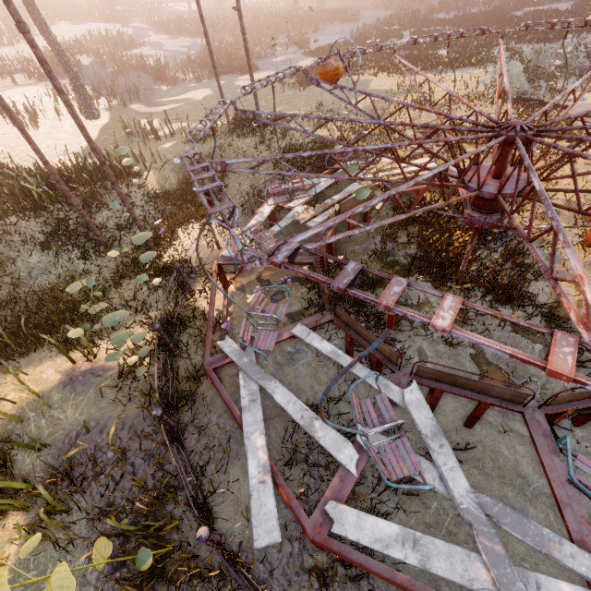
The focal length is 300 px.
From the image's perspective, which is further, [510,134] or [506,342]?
[506,342]

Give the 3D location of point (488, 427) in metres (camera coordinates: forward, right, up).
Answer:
(5.35, 3.50, -2.38)

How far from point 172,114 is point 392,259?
1829 centimetres

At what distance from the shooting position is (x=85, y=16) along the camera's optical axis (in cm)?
3556

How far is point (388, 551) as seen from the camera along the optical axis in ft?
11.2

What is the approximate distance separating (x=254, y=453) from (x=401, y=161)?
5.63 metres

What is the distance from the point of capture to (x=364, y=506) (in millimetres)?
4586

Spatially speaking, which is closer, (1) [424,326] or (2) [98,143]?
(1) [424,326]

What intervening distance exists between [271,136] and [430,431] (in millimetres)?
13768

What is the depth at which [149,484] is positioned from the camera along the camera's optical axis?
5070 mm

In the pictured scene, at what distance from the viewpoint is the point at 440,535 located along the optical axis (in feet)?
14.1

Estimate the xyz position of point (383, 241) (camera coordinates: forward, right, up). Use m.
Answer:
(8.34, 2.49, 1.52)

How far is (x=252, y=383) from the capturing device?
5102 mm

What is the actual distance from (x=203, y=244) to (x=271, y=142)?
6578mm

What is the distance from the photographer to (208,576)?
158 inches

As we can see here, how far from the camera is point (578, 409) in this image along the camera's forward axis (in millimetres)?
4434

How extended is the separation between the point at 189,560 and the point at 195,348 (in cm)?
402

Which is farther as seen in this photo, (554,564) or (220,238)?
(220,238)

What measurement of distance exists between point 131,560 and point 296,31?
168ft

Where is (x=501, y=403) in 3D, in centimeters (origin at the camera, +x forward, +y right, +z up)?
(443, 309, -161)

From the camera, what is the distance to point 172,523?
4629 mm

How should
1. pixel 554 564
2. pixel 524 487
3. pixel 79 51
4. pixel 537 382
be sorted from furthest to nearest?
pixel 79 51, pixel 537 382, pixel 524 487, pixel 554 564

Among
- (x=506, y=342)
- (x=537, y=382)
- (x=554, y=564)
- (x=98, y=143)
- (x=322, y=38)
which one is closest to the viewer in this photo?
(x=554, y=564)
